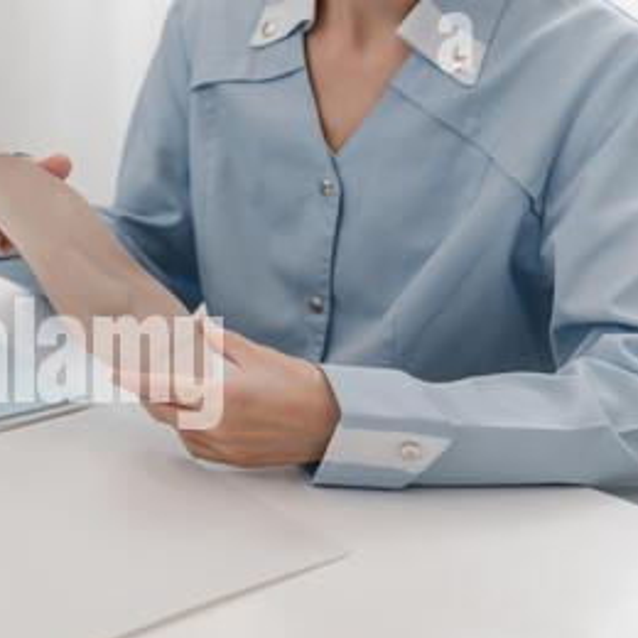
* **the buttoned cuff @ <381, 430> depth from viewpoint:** 1.3m
